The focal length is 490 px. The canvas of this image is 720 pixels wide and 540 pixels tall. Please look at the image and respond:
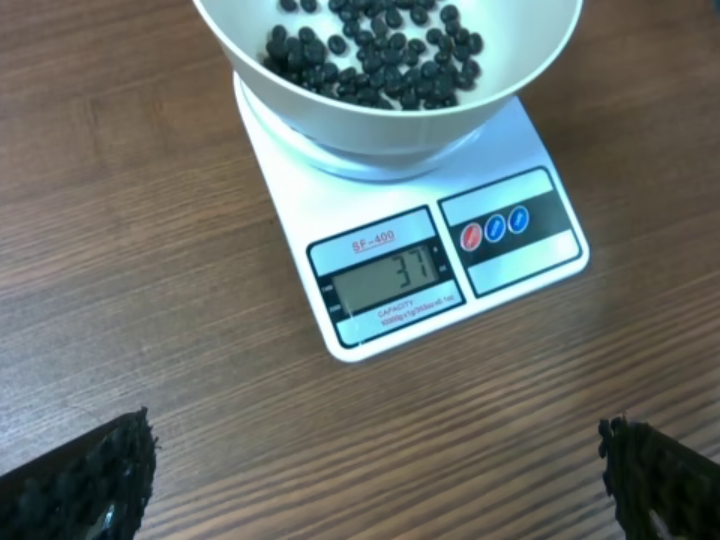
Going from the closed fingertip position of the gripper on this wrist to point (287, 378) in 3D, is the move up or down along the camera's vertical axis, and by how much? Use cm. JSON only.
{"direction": "down", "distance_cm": 2.1}

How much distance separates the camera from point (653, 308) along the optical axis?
0.882 ft

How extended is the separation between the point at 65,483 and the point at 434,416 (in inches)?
7.70

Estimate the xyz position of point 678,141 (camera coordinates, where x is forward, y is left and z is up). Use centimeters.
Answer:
(30.2, -20.8, 8.4)

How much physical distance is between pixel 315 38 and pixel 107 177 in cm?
13.5

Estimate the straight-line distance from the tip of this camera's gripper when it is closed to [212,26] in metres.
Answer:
0.16

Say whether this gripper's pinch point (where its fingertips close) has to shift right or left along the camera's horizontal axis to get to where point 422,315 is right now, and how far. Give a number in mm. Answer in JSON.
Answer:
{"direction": "right", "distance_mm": 26}

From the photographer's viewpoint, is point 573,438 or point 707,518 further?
point 573,438

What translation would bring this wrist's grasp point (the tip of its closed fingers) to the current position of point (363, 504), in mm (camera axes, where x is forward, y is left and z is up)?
(138, 3, -79)

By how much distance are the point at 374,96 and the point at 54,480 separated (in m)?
0.22

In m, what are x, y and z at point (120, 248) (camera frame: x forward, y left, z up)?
(0.261, 0.124, 0.011)

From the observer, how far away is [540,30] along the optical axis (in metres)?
0.22

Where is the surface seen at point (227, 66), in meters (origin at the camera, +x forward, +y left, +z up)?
(0.296, 0.079, 0.122)

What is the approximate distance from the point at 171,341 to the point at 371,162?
5.24 inches

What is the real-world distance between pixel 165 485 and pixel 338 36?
236 millimetres

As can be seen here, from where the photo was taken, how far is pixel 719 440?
25.0 centimetres

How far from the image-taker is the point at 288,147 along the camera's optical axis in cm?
24.9

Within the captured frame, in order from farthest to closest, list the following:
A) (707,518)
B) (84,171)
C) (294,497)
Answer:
(84,171) > (294,497) > (707,518)

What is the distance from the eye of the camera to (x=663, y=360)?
0.26 meters

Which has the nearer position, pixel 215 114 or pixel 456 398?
pixel 456 398

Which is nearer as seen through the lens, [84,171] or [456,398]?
[456,398]

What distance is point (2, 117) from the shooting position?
27.9 centimetres

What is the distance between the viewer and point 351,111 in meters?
0.17

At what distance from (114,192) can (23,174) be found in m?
0.05

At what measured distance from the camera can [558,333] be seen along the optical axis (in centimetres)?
26.2

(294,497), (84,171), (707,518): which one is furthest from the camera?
(84,171)

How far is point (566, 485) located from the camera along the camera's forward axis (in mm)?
240
